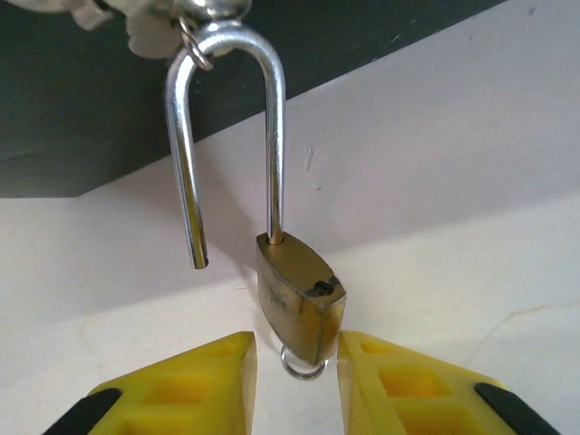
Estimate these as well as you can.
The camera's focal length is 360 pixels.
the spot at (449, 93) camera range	95 millimeters
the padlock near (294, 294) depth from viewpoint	83 millimeters
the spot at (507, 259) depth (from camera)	92 millimeters
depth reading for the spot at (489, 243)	94 millimeters
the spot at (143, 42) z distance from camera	62 millimeters
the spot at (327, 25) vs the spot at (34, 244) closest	the spot at (327, 25)
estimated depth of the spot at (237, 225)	123 millimeters
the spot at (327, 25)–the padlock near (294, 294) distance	62 millimeters
